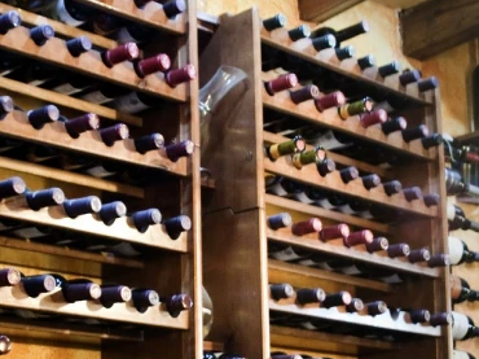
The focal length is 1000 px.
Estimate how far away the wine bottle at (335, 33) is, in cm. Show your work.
Edge pixels: (310, 38), (368, 30)
Physical size: about 17.7 cm
Size in the image = sqrt((368 - 310)^2 + (38 - 30)^2) = 59 px
Distance = focal length * physical size / size in the image = 1000 * 17.7 / 59 = 300.0 cm
